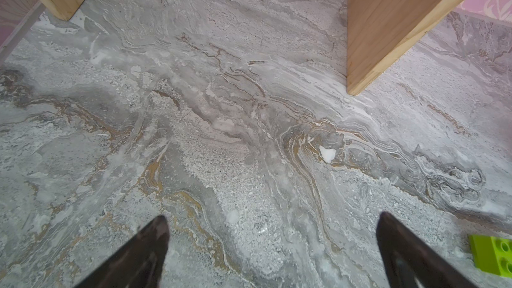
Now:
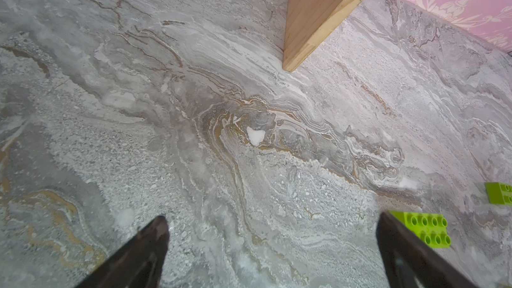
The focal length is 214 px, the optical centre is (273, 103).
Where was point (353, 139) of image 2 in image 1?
[423, 158]
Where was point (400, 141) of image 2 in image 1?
[479, 162]
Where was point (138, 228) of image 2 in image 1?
[242, 226]
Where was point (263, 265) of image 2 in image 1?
[343, 272]
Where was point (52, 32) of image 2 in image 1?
[180, 77]
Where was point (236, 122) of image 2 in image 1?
[310, 141]
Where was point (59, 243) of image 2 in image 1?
[192, 231]
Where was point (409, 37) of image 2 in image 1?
[479, 51]
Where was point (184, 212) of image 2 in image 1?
[274, 216]
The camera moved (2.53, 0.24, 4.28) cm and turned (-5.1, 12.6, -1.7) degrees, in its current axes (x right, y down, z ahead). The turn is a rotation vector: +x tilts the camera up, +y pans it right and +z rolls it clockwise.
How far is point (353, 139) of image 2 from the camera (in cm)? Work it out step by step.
Match in image 1: (423, 158)
Lens distortion: small
Corrected for the turn = (423, 158) rotated by (5.1, -12.6, 1.7) degrees = (358, 136)
Disparity in x = 358 − 353 = 5 px, too small to triangulate
Depth by eye ≈ 28.2 cm
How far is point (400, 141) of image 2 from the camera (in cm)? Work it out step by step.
Match in image 1: (479, 162)
Lens distortion: small
Corrected for the turn = (479, 162) rotated by (5.1, -12.6, 1.7) degrees = (399, 139)
Disparity in y = 139 − 141 = -2 px, too small to triangulate
Depth by eye ≈ 31.4 cm
